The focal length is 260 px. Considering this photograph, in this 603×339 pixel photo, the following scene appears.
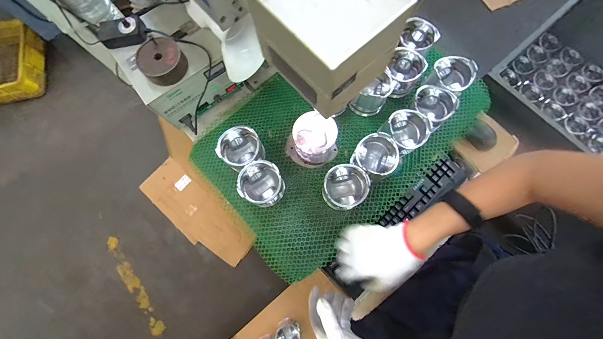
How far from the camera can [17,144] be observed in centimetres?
154.6

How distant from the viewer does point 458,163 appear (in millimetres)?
711

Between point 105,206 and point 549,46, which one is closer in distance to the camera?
point 549,46

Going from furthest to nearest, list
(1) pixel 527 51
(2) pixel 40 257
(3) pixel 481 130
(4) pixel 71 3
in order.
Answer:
(2) pixel 40 257, (1) pixel 527 51, (3) pixel 481 130, (4) pixel 71 3

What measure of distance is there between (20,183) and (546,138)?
8.029 ft

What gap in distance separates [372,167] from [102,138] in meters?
1.770

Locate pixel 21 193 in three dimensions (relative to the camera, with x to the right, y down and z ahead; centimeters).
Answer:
(-158.1, 13.5, 147.5)

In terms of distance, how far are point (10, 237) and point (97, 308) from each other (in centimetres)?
60.3

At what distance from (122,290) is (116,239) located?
0.274 metres

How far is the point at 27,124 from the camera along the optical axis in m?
1.563

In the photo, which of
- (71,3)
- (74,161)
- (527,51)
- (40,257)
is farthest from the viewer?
(74,161)

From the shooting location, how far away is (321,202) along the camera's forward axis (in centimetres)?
60.9

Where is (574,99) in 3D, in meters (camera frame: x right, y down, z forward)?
(1.194, -0.306, 1.142)

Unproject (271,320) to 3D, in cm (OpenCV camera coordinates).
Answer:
(-12.5, 62.6, 108.3)

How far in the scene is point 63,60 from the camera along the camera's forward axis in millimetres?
1638

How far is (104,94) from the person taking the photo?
1.714m

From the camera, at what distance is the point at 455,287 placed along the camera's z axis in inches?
16.73

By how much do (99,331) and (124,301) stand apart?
0.154 meters

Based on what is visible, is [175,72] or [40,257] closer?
[175,72]

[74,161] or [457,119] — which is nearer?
[457,119]

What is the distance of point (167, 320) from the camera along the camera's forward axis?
4.133ft

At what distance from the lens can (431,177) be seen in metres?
0.697

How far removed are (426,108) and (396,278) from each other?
1.397 feet
